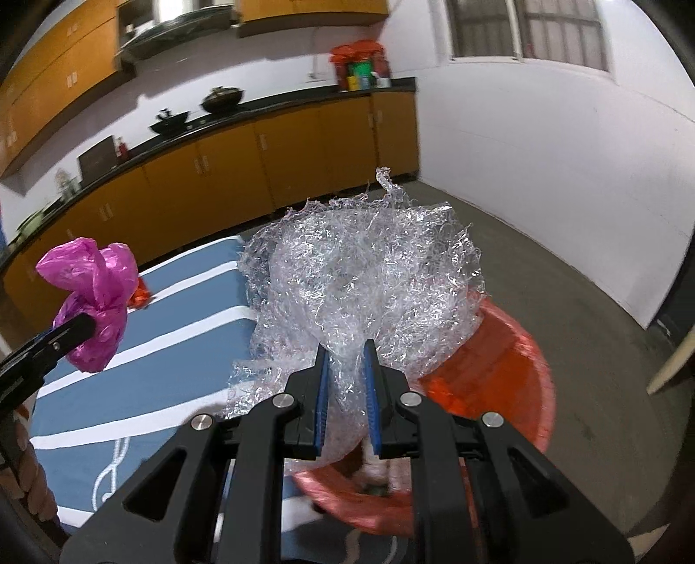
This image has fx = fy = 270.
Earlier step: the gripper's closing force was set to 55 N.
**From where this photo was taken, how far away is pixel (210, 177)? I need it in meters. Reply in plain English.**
Roughly 1.40 meters.

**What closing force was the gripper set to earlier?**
The gripper's closing force was set to 55 N.

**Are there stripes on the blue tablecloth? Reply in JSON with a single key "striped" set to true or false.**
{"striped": true}

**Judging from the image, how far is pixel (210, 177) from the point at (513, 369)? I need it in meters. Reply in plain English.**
That's roughly 1.71 meters.

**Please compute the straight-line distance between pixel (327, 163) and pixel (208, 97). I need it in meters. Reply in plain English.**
About 0.96 meters.

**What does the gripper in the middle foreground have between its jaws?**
Crumpled clear plastic

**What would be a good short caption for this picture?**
Robot gripper handling crumpled plastic in a kitchen

